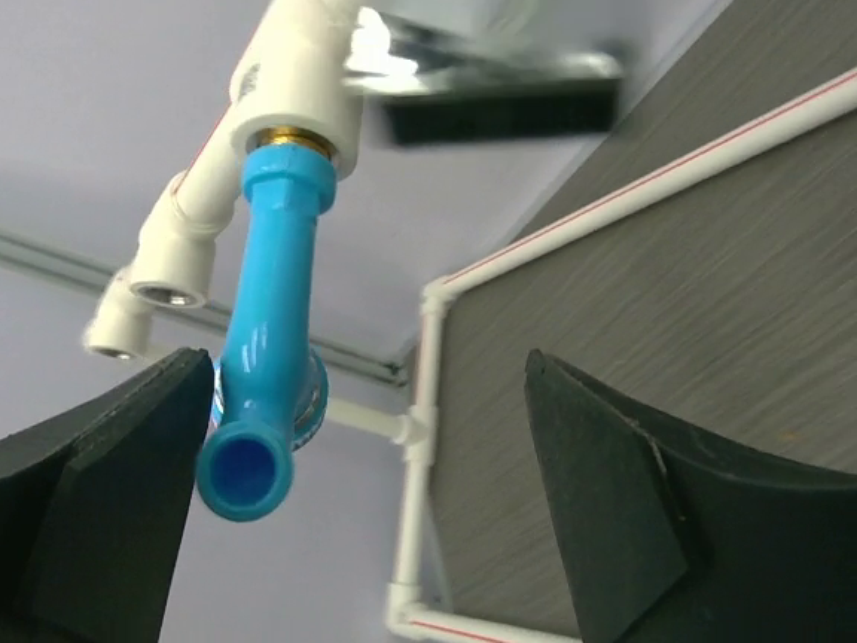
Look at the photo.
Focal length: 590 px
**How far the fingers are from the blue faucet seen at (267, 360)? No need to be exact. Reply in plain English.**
Right now, the blue faucet seen at (267, 360) is 26mm from the gripper tips.

